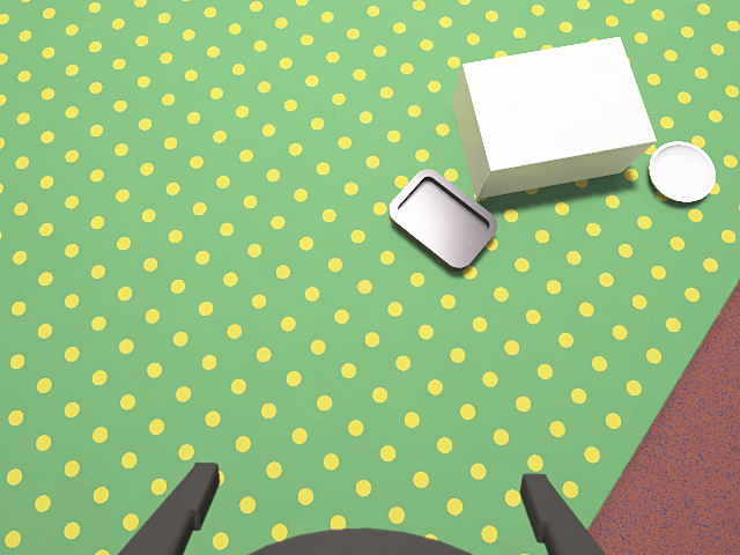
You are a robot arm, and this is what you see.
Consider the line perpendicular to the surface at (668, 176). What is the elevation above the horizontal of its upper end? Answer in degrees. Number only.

90

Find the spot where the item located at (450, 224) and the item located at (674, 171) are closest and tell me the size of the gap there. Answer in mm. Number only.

162

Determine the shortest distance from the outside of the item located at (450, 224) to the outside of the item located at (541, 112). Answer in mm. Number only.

10

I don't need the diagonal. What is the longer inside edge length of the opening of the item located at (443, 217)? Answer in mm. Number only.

80

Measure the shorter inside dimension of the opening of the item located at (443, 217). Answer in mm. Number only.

51

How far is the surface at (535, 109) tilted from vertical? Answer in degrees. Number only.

90

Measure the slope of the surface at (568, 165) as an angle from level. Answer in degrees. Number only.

90

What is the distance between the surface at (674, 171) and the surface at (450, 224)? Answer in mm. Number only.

235

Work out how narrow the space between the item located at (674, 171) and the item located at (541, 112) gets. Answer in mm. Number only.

22

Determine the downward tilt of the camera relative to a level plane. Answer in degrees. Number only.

77

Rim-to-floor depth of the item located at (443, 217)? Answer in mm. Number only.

10

